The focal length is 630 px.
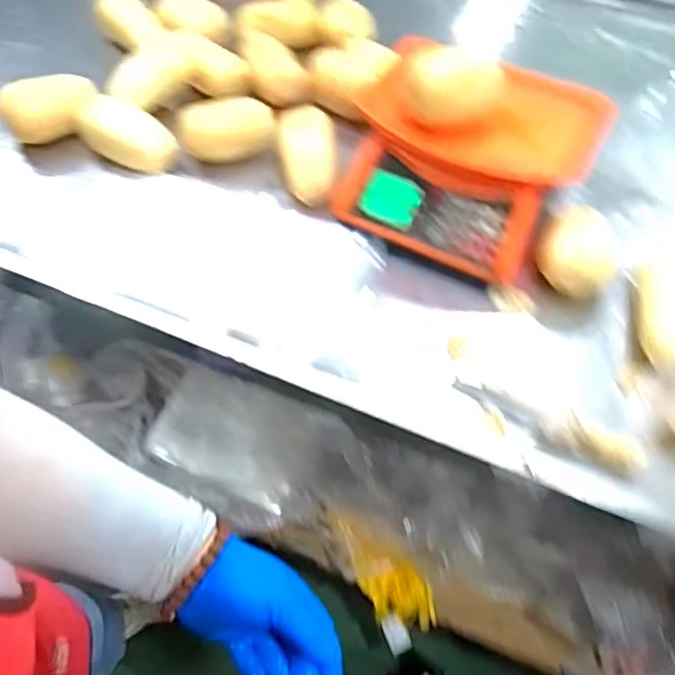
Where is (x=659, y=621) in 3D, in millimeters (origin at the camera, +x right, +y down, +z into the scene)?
(426, 375, 837)

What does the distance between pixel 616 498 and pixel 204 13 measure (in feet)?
3.191

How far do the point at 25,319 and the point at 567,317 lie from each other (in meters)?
0.921

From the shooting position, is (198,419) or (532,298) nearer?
(532,298)

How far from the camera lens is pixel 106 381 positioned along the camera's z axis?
1162 millimetres

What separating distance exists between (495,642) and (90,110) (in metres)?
1.024

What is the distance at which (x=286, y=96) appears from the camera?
3.095 ft

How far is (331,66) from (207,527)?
75.5cm

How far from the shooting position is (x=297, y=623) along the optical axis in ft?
1.414

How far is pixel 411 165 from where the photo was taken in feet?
2.530

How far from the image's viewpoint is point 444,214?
2.519 ft

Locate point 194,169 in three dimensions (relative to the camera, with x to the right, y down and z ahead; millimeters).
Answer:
(-199, -234, 882)

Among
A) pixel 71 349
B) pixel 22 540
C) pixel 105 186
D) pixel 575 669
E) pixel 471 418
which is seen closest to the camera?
pixel 22 540

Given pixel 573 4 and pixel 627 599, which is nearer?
pixel 627 599

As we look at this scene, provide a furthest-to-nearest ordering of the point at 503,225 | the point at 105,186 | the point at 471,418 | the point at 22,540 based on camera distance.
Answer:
the point at 105,186 > the point at 503,225 > the point at 471,418 > the point at 22,540

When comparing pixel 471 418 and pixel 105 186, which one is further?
pixel 105 186

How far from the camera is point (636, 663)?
3.226 feet

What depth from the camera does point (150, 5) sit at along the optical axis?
105.6 centimetres

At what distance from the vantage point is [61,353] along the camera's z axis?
3.830ft

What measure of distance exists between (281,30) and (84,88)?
0.347 metres

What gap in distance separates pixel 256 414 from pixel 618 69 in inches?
36.25

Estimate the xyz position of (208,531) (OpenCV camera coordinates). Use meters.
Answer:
(-0.087, 0.131, 0.428)

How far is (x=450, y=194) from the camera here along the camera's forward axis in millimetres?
764
